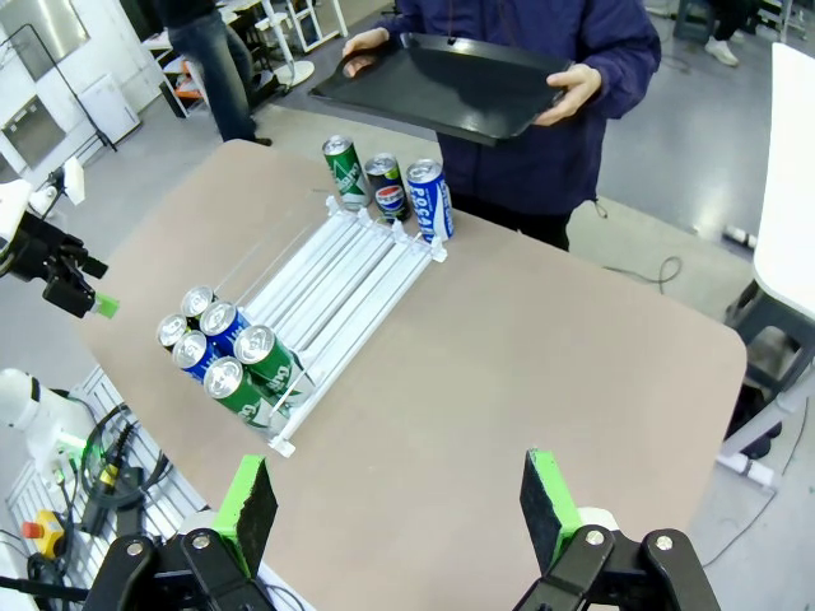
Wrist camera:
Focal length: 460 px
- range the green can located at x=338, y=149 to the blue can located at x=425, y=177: 17.7 cm
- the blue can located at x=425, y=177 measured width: 5.4 cm
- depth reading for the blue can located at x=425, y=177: 61.8 cm
